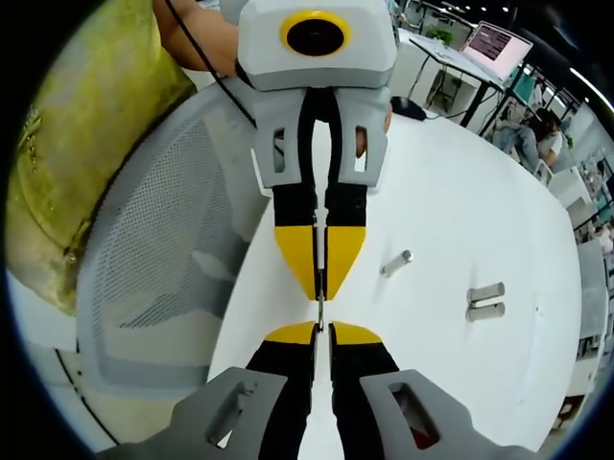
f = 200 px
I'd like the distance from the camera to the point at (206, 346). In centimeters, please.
21.4 cm
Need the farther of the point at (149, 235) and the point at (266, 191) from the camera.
the point at (149, 235)
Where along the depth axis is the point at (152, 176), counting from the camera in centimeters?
15.3 cm
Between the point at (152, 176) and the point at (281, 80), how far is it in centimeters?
16.6 cm
